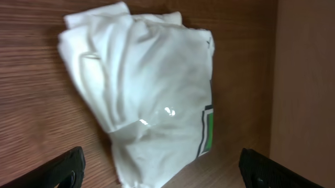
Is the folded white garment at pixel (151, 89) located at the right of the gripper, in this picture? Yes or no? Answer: no
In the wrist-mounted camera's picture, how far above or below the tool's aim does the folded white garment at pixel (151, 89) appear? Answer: 0.9 centimetres up
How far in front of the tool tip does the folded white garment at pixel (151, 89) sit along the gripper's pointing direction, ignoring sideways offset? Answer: 7.3 centimetres
